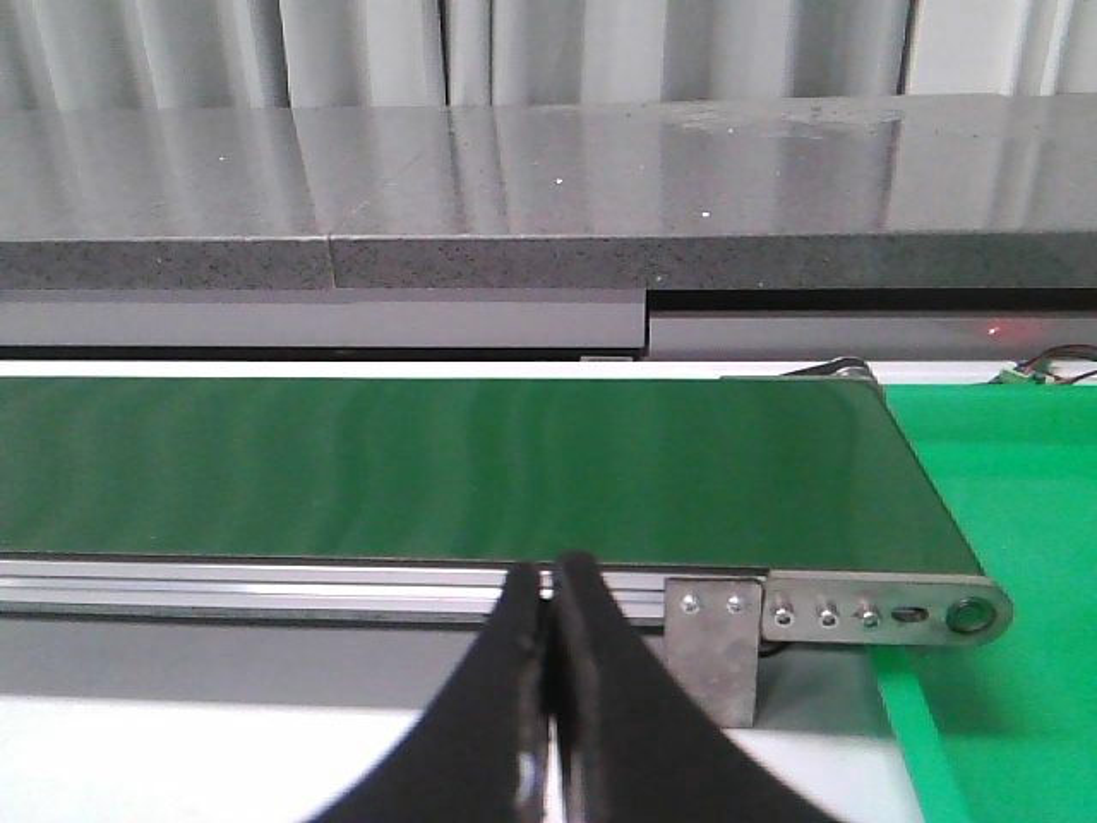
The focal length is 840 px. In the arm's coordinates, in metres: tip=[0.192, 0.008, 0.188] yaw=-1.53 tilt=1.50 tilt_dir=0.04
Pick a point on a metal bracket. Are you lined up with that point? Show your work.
Metal bracket: at (713, 616)
Spot straight below the gripper: below the image
Offset right in the image ≈ 0.054 m
Offset up in the image ≈ 0.145 m
Image right, in the arm's axes = (cos(yaw), sin(yaw)) = (cos(-1.53), sin(-1.53)) = (0.041, -0.999)
Image up, in the arm's axes = (-sin(yaw), cos(yaw)) = (0.999, 0.041)
Move = offset right × image right + offset up × image up = 0.054 × (0.041, -0.999) + 0.145 × (0.999, 0.041) = (0.147, -0.048) m
Target = tip + move = (0.192, 0.008) + (0.147, -0.048) = (0.339, -0.040) m
Length of the move = √(0.147² + (-0.048)²) = 0.155 m
Lined up (within 0.02 m)? 0.155 ≥ 0.02, so no
